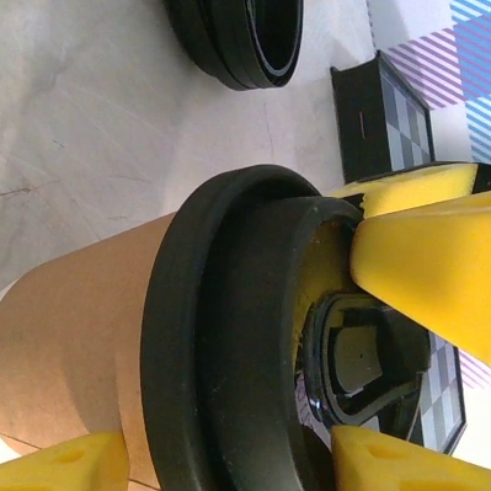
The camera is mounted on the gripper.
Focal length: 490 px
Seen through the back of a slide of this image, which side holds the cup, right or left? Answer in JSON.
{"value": "right"}
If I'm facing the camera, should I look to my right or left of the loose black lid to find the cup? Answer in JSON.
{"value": "right"}
